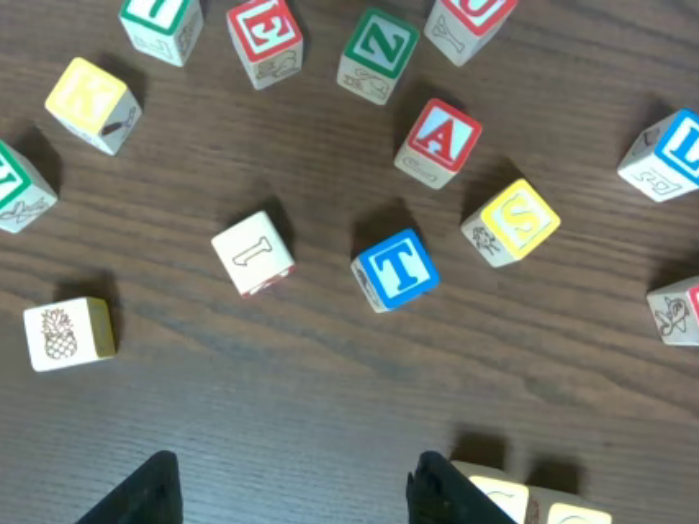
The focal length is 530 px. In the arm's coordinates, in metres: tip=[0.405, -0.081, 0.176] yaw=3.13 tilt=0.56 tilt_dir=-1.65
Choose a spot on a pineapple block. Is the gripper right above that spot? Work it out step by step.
Pineapple block: pixel (67, 326)
Where the gripper would land: (272, 397)
Offset right in the picture ≈ -0.096 m
Offset up in the picture ≈ 0.035 m
Picture right, in the arm's axes = (cos(yaw), sin(yaw)) = (cos(3.13), sin(3.13)) = (-1.000, 0.012)
Picture up, in the arm's axes = (-sin(yaw), cos(yaw)) = (-0.012, -1.000)
Move = offset right × picture right + offset up × picture up = -0.096 × (-1.000, 0.012) + 0.035 × (-0.012, -1.000) = (0.096, -0.036) m
Goal = tip + move = (0.405, -0.081) + (0.096, -0.036) = (0.501, -0.117) m
Distance to move = √(0.096² + (-0.036)²) = 0.103 m
Lined up (within 0.02 m)? 0.103 ≥ 0.02, so no
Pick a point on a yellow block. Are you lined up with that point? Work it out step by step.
Yellow block: pixel (85, 95)
Where the gripper would land: (272, 397)
Offset right in the picture ≈ -0.094 m
Offset up in the picture ≈ 0.146 m
Picture right, in the arm's axes = (cos(yaw), sin(yaw)) = (cos(3.13), sin(3.13)) = (-1.000, 0.012)
Picture up, in the arm's axes = (-sin(yaw), cos(yaw)) = (-0.012, -1.000)
Move = offset right × picture right + offset up × picture up = -0.094 × (-1.000, 0.012) + 0.146 × (-0.012, -1.000) = (0.092, -0.147) m
Goal = tip + move = (0.405, -0.081) + (0.092, -0.147) = (0.497, -0.228) m
Distance to move = √(0.092² + (-0.147)²) = 0.173 m
Lined up (within 0.02 m)? 0.173 ≥ 0.02, so no
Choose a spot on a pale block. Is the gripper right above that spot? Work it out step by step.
Pale block: pixel (249, 246)
Where the gripper would land: (272, 397)
Offset right in the picture ≈ -0.013 m
Offset up in the picture ≈ 0.074 m
Picture right, in the arm's axes = (cos(yaw), sin(yaw)) = (cos(3.13), sin(3.13)) = (-1.000, 0.012)
Picture up, in the arm's axes = (-sin(yaw), cos(yaw)) = (-0.012, -1.000)
Move = offset right × picture right + offset up × picture up = -0.013 × (-1.000, 0.012) + 0.074 × (-0.012, -1.000) = (0.012, -0.074) m
Goal = tip + move = (0.405, -0.081) + (0.012, -0.074) = (0.417, -0.155) m
Distance to move = √(0.012² + (-0.074)²) = 0.075 m
Lined up (within 0.02 m)? 0.075 ≥ 0.02, so no
